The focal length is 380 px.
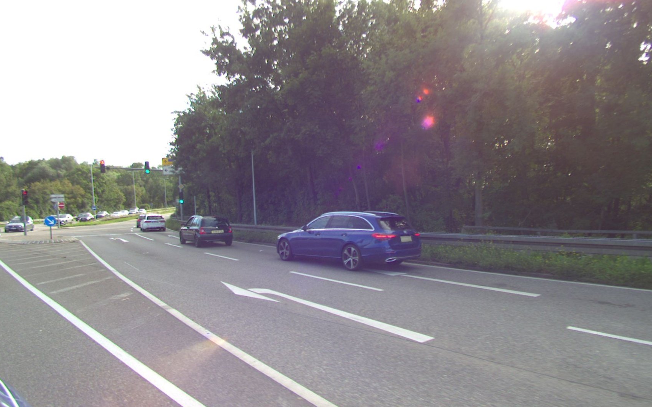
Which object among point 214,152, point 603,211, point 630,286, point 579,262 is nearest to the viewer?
point 630,286

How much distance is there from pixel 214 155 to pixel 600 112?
22.6 m

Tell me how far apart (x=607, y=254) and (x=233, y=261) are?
31.4 ft

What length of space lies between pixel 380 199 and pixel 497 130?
7.90 m

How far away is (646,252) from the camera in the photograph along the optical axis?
751 cm

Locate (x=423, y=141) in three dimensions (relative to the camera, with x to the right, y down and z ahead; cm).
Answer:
(488, -306, 1943)

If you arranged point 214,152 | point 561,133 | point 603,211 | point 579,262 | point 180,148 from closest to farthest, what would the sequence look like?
point 579,262, point 603,211, point 561,133, point 214,152, point 180,148

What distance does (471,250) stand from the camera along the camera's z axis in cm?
1025

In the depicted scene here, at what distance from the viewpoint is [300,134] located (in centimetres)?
1568

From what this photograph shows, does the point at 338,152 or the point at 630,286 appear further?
the point at 338,152

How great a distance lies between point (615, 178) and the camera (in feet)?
38.3

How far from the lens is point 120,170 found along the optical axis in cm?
3419

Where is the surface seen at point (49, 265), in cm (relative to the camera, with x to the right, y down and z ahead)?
(-869, 189, 1169)

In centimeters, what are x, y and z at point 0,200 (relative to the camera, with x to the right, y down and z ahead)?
(-6084, -57, 6927)

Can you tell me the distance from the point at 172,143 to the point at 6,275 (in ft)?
72.6

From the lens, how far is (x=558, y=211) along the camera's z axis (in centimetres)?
1409

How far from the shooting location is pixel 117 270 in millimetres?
10333

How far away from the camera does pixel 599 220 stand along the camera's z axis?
13.1 meters

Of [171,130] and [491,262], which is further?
[171,130]

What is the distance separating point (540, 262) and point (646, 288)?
1852 millimetres

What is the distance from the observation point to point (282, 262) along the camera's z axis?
11520 mm

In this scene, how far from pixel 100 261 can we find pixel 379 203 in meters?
12.7

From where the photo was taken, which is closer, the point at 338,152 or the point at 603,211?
the point at 603,211
